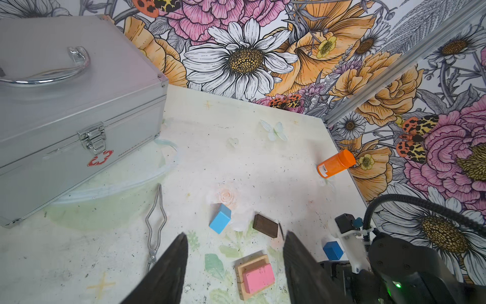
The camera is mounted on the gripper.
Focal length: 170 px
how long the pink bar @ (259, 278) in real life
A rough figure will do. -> Around 6 centimeters, longest side.
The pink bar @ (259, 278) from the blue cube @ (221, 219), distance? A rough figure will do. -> 12 centimeters
